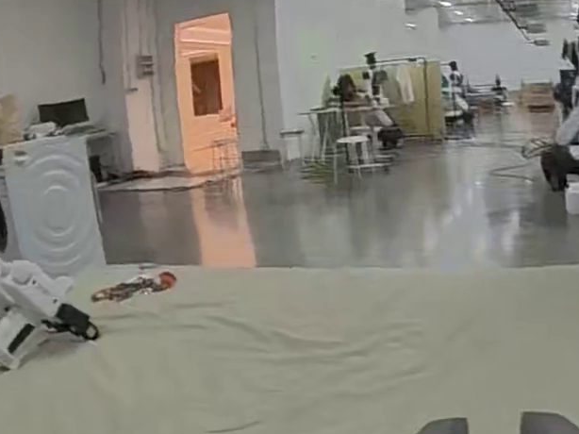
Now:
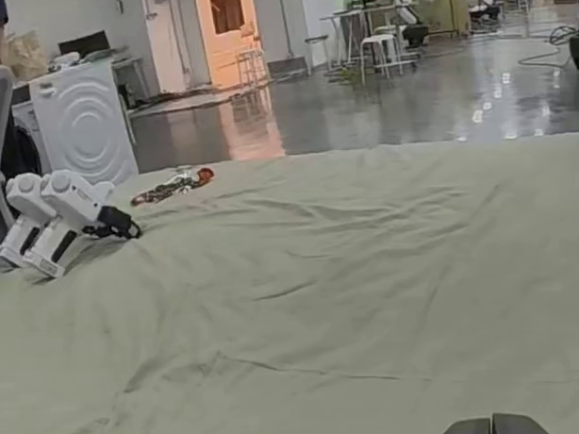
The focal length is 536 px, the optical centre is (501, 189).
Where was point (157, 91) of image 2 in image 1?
[130, 167]
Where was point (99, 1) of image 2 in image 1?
[82, 68]
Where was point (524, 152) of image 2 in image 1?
[488, 286]
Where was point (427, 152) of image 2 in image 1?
[390, 280]
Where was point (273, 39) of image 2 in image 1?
[250, 128]
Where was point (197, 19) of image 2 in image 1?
[176, 100]
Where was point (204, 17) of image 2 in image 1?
[183, 98]
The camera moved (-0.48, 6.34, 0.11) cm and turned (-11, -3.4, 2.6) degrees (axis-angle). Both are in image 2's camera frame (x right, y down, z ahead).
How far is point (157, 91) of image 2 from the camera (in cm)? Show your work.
Match in image 1: (130, 167)
Lens distortion: too large to triangulate
Depth: about 655.2 cm
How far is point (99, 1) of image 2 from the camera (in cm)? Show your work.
Match in image 1: (82, 68)
Lens distortion: too large to triangulate
Depth: about 592.7 cm
